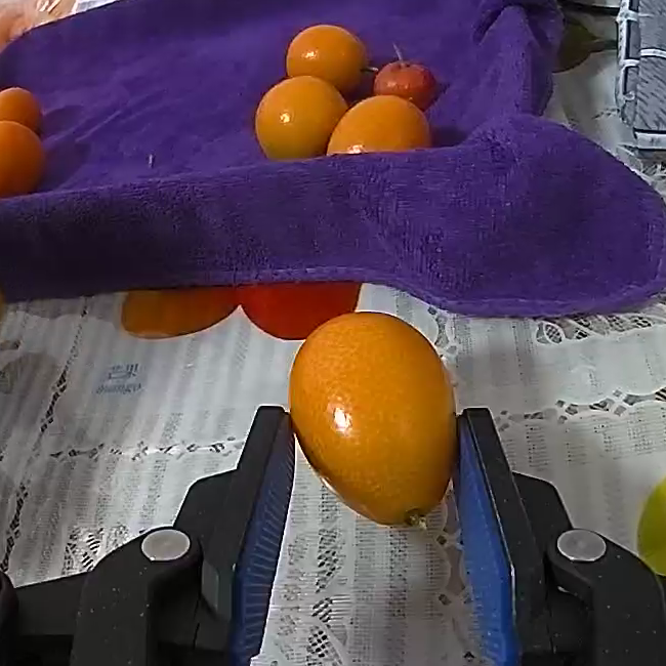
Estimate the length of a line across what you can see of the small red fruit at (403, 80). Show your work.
True size ≈ 2.3 cm
Endpoints: (377, 72), (435, 91)
Size in pixels = sqrt((435 - 377)^2 + (91 - 72)^2) = 61 px
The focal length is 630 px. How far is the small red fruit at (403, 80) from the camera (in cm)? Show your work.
Depth = focal length * true size / size in pixels = 630 * 2.3 / 61 = 23.8 cm
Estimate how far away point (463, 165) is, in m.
0.155
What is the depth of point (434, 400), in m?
0.114
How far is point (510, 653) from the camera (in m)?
0.066
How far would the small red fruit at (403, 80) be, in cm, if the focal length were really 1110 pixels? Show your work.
Depth = focal length * true size / size in pixels = 1110 * 2.3 / 61 = 41.9 cm
